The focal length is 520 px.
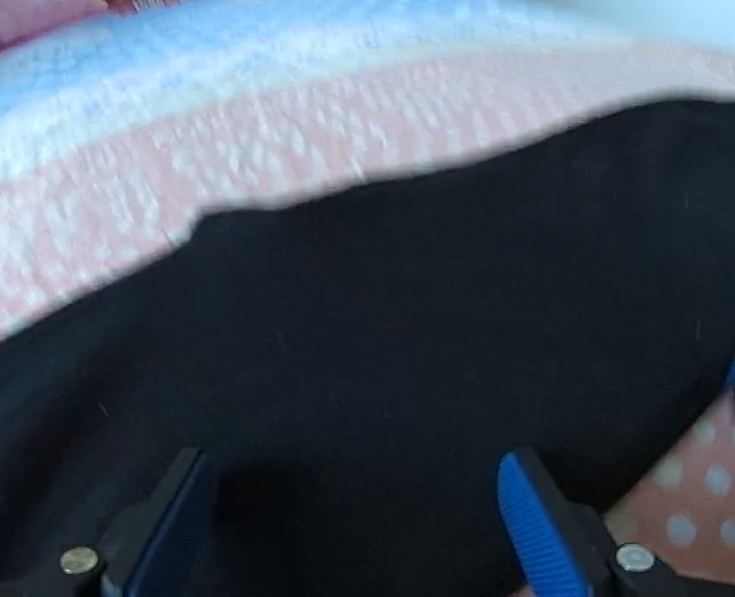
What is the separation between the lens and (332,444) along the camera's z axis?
13.5cm

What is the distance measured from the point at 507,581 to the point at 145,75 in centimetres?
54.5

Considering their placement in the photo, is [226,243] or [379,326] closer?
[379,326]

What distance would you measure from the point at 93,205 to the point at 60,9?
3.883 ft

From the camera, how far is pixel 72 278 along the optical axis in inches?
8.28

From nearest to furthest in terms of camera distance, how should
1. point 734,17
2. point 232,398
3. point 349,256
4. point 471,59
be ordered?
1. point 232,398
2. point 349,256
3. point 471,59
4. point 734,17

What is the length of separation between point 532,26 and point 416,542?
30.94 inches

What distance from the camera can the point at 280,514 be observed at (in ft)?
0.390

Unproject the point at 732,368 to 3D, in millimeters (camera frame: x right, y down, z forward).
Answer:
(133, 23, 151)

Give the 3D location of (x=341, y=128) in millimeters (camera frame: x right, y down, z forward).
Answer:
(-17, -114, 330)

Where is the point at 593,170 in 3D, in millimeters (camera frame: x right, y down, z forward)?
(119, -68, 246)

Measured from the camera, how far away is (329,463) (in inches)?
5.14

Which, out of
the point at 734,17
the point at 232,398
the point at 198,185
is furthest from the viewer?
the point at 734,17

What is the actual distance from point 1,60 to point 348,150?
1053 millimetres

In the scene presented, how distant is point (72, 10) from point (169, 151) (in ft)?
3.762

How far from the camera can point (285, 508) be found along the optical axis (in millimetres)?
120

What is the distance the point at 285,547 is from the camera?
11.2 cm

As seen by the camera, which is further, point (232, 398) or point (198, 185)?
point (198, 185)

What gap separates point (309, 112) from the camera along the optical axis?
1.171ft

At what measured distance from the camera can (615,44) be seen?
2.030 feet

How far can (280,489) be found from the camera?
0.124 m

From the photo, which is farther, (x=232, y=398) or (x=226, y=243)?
(x=226, y=243)
